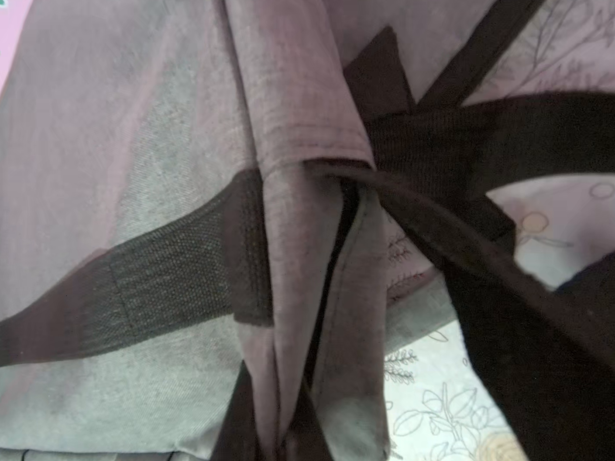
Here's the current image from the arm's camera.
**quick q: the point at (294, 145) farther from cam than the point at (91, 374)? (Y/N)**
N

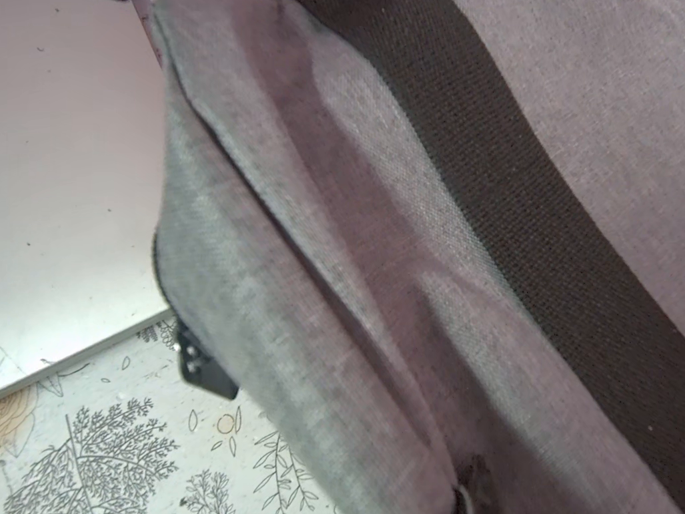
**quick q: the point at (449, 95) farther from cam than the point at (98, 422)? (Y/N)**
N

